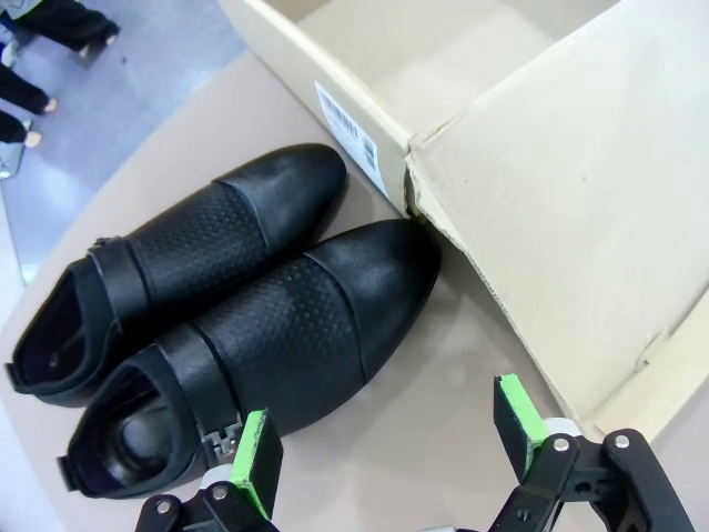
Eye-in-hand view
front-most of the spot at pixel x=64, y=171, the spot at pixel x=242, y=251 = The spot at pixel x=242, y=251.
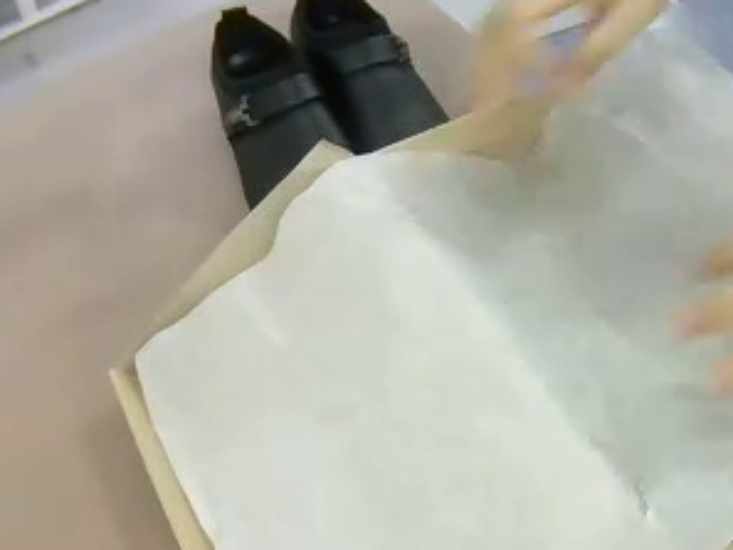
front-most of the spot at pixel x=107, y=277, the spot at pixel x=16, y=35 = The spot at pixel x=107, y=277.
